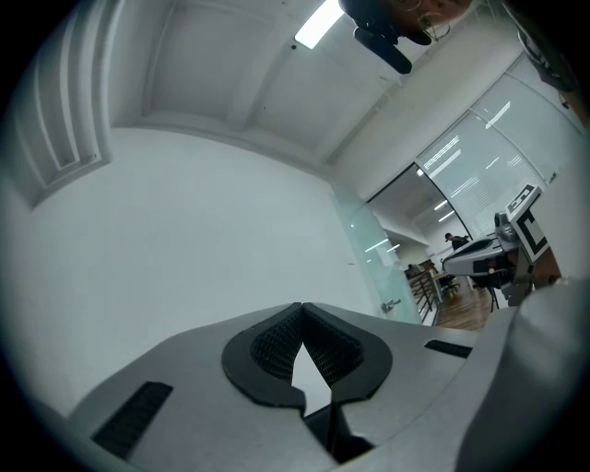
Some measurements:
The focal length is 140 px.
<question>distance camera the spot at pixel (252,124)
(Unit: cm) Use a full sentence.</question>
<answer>From where the picture was taken, the spot at pixel (252,124) is about 167.1 cm away.</answer>
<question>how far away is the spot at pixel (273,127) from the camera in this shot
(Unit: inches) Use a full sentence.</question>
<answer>The spot at pixel (273,127) has a depth from the camera of 70.5 in.</answer>
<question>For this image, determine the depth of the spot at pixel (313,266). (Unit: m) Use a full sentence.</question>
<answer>The spot at pixel (313,266) appears at a camera distance of 0.888 m.</answer>
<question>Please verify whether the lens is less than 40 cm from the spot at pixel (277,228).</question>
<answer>nope</answer>
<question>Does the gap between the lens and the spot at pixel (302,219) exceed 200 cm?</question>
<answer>nope</answer>
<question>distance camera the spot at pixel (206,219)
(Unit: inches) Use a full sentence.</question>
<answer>The distance between the lens and the spot at pixel (206,219) is 26.0 in.</answer>
